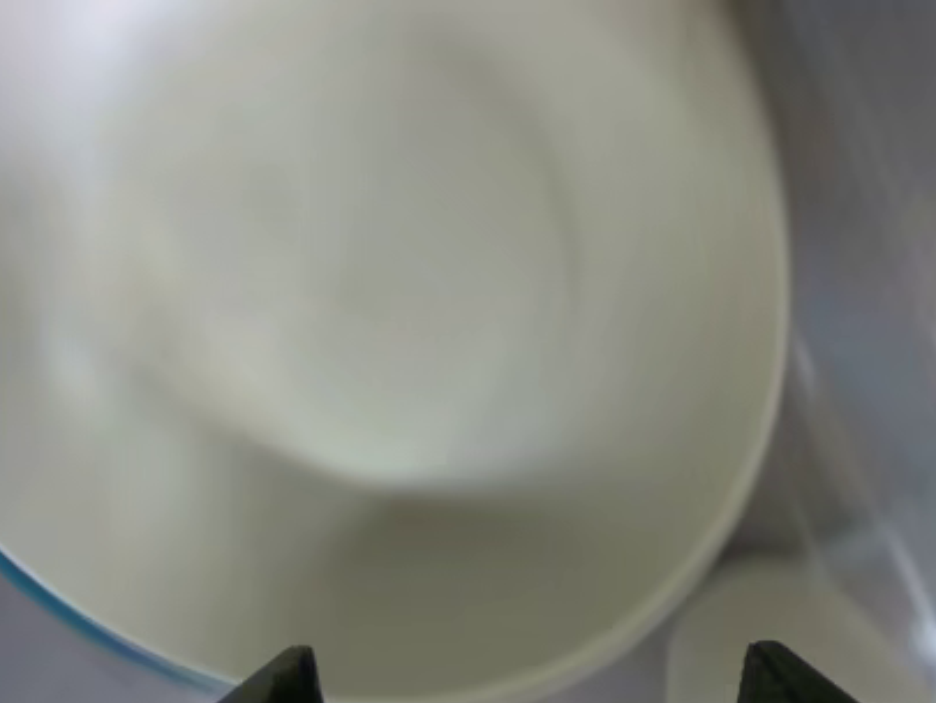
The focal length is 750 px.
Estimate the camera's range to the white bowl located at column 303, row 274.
20.9 cm
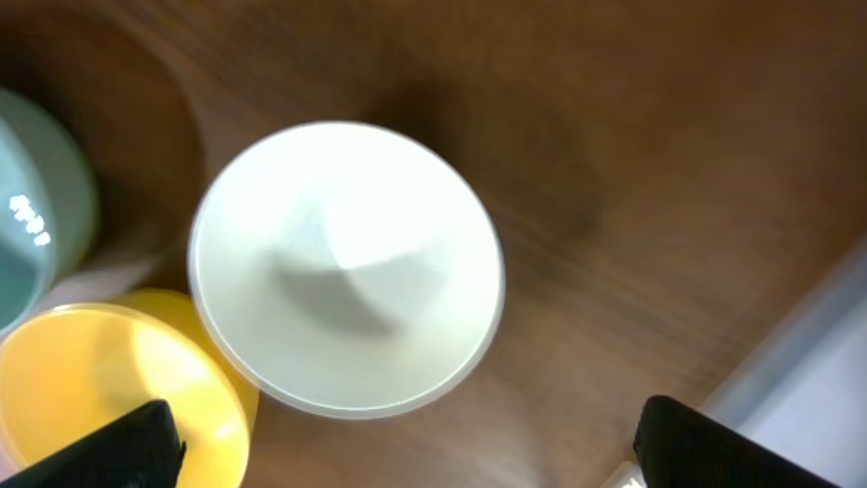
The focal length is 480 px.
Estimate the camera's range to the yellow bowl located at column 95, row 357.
25.3 cm
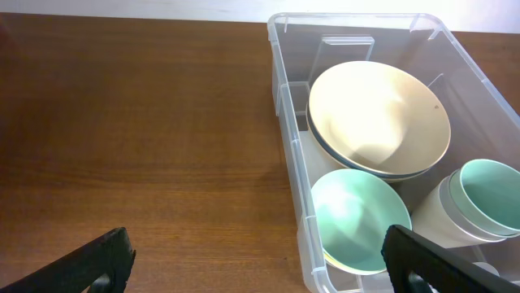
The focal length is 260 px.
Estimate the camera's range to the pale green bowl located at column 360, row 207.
35.3 cm
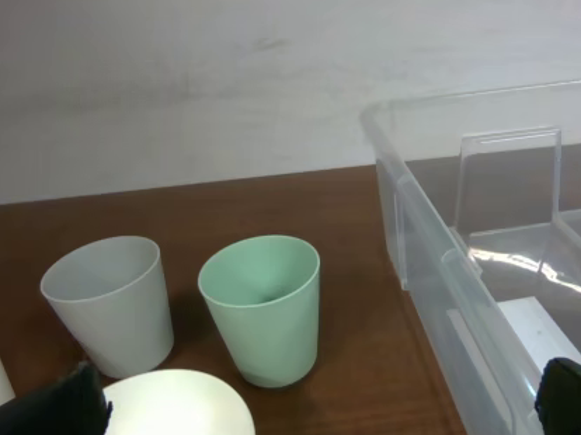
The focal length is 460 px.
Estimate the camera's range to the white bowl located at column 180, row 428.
27.0 cm
